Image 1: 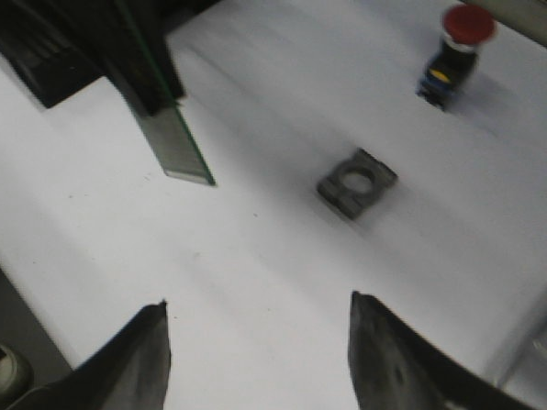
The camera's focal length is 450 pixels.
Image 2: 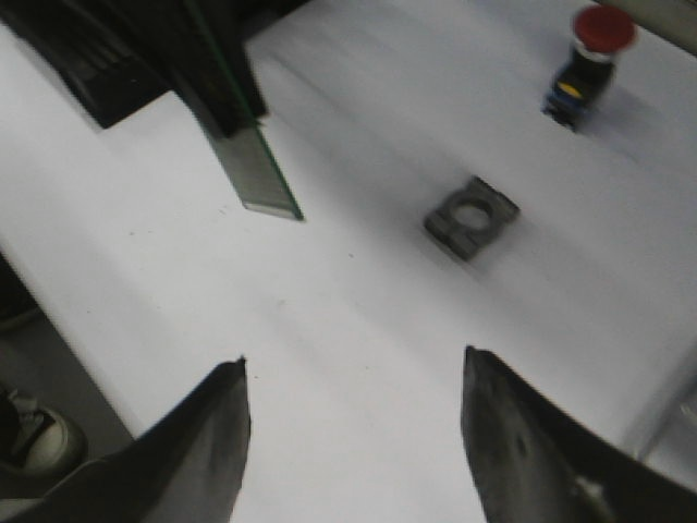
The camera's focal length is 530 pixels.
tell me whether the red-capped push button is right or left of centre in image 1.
Right.
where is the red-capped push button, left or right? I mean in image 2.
Right.
